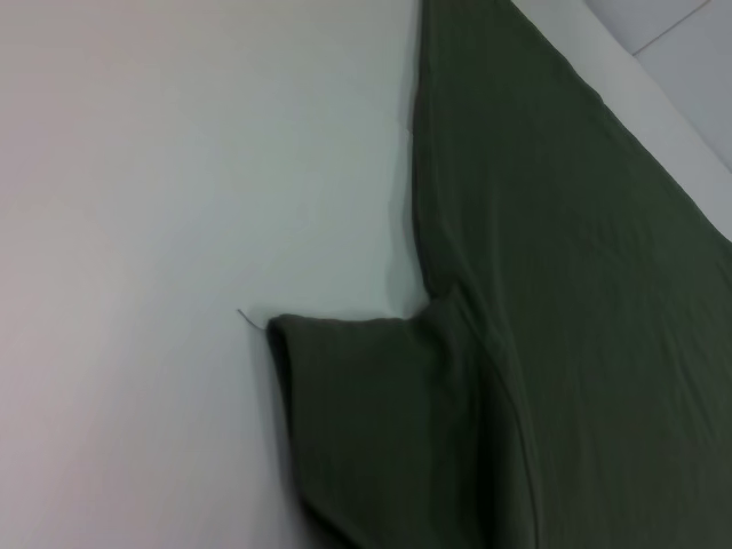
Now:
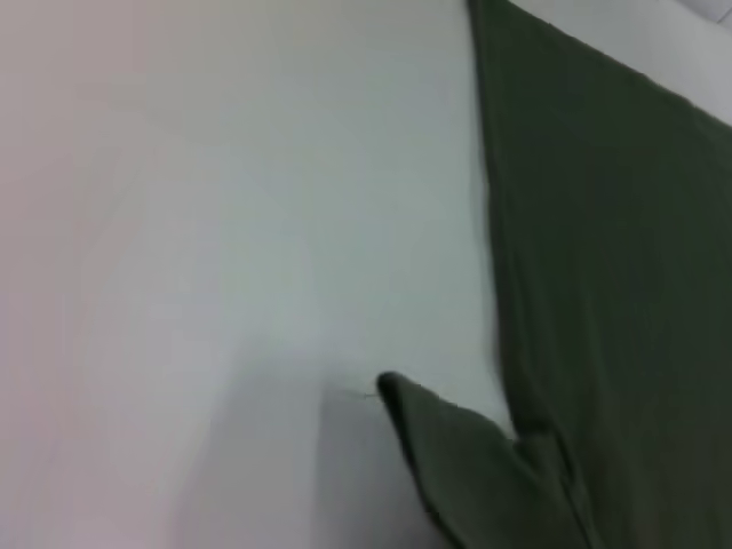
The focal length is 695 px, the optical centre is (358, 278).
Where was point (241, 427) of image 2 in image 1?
[129, 173]
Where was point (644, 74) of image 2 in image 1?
[565, 60]
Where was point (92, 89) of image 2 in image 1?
out of view
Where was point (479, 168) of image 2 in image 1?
[412, 64]
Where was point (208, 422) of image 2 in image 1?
[92, 153]
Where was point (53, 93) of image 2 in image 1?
out of view
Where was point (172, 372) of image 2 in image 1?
[58, 89]
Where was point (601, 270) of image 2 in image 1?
[507, 191]
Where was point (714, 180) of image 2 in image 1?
[609, 166]
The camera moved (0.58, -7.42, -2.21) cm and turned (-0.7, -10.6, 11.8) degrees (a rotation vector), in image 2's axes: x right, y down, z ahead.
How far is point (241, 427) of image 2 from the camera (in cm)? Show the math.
In image 1: (129, 173)
Lens distortion: small
Without the rotation = (129, 173) rotated by (0.7, 10.6, -11.8) degrees = (247, 203)
Shift in y = 203 − 427 = -224 px
Pixels from centre = 203 − 278 = -75 px
Depth = (focal length × move down − pixels from centre × move ahead) ÷ shift = (695 × (-7.42) − (-75) × (-2.21)) ÷ (-224) = (-5156.9 − 165.75) ÷ (-224) = -5322.65 ÷ (-224) = 23.8 cm
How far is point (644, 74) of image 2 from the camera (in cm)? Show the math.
In image 1: (565, 60)
Lens distortion: small
Without the rotation = (565, 60) rotated by (0.7, 10.6, -11.8) degrees = (660, -20)
Shift in y = -20 − 74 = -94 px
Pixels from centre = -20 − 278 = -298 px
Depth = (focal length × move down − pixels from centre × move ahead) ÷ shift = (695 × (-7.42) − (-298) × (-2.21)) ÷ (-94) = (-5156.9 − 658.58) ÷ (-94) = -5815.48 ÷ (-94) = 61.9 cm
